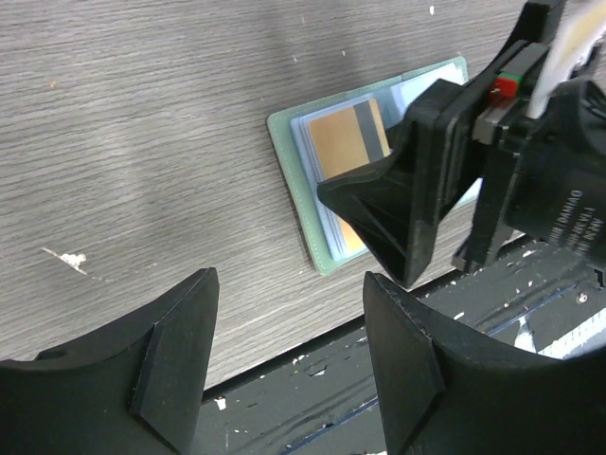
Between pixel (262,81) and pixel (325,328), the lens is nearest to pixel (262,81).
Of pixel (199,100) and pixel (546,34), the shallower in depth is pixel (546,34).
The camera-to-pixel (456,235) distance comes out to 32 cm.
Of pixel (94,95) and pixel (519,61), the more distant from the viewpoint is pixel (94,95).
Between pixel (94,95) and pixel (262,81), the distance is 9 cm.
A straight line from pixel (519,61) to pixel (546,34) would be 5 cm long.
